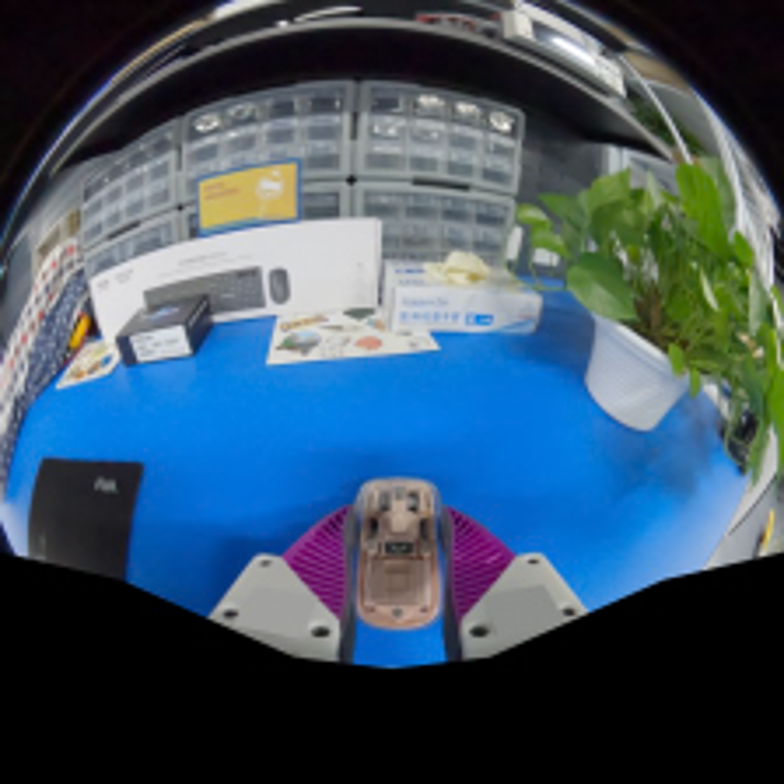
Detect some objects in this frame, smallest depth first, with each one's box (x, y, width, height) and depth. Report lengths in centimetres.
- yellow box: [200, 161, 101, 73], 31.9 cm
- small black box: [116, 294, 98, 70], 32.0 cm
- white tissue box: [382, 262, 160, 70], 38.1 cm
- gray plastic drawer cabinet: [182, 182, 168, 60], 39.6 cm
- sticker sheet: [266, 308, 175, 56], 39.9 cm
- gray plastic drawer cabinet: [354, 182, 160, 84], 45.4 cm

